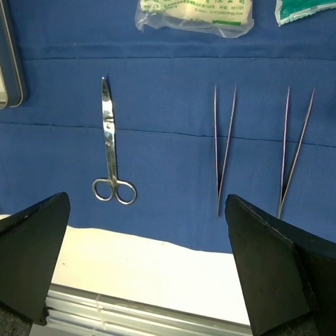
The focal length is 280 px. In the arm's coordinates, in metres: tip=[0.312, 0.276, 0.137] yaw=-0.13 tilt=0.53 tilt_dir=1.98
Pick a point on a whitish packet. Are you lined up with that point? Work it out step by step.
Whitish packet: at (195, 14)
Going straight down, the gripper lands at: (189, 134)
Error right in the picture ≈ 0.003 m
Error up in the picture ≈ 0.097 m
Picture right, in the arm's axes = (cos(yaw), sin(yaw)) = (cos(-0.13), sin(-0.13)) = (0.992, -0.130)
Picture up, in the arm's axes = (-sin(yaw), cos(yaw)) = (0.130, 0.992)
Move = error right × picture right + error up × picture up = 0.003 × (0.992, -0.130) + 0.097 × (0.130, 0.992) = (0.016, 0.096) m
New position = tip + move = (0.312, 0.276) + (0.016, 0.096) = (0.328, 0.372) m
Distance to move = √(0.016² + 0.096²) = 0.097 m
Lined up (within 0.02 m)? 0.097 ≥ 0.02, so no
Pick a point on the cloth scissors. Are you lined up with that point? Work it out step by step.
Cloth scissors: at (110, 140)
Going straight down, the gripper lands at: (189, 134)
Error right in the picture ≈ -0.081 m
Error up in the picture ≈ -0.012 m
Picture right, in the arm's axes = (cos(yaw), sin(yaw)) = (cos(-0.13), sin(-0.13)) = (0.992, -0.130)
Picture up, in the arm's axes = (-sin(yaw), cos(yaw)) = (0.130, 0.992)
Move = error right × picture right + error up × picture up = -0.081 × (0.992, -0.130) + (-0.012) × (0.130, 0.992) = (-0.082, -0.001) m
New position = tip + move = (0.312, 0.276) + (-0.082, -0.001) = (0.230, 0.275) m
Distance to move = √((-0.082)² + (-0.001)²) = 0.082 m
Lined up (within 0.02 m)? 0.082 ≥ 0.02, so no
